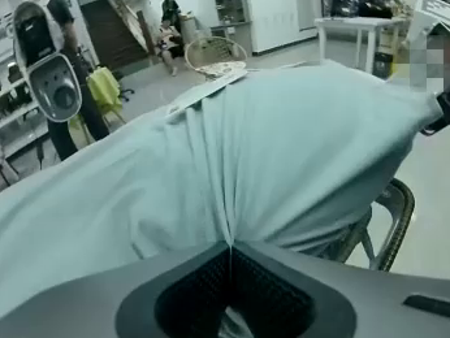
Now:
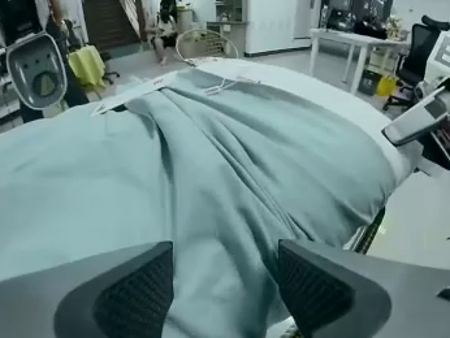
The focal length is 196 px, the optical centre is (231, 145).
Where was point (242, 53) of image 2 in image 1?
[250, 53]
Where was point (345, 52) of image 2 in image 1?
[353, 37]
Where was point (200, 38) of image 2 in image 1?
[207, 44]
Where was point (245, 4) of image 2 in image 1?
[245, 4]
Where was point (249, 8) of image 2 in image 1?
[249, 7]
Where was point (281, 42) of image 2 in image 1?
[287, 36]
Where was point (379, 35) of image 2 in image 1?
[384, 15]
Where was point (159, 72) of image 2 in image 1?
[173, 83]
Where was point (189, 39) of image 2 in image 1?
[196, 47]
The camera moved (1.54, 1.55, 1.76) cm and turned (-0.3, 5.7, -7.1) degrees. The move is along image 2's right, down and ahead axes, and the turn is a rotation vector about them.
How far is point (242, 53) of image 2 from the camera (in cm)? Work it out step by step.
Match in image 1: (250, 53)
Lens distortion: too large to triangulate
Estimated depth ~ 382.0 cm
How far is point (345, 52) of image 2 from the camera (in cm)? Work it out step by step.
Match in image 1: (353, 37)
Lens distortion: too large to triangulate
Estimated depth ~ 427.3 cm
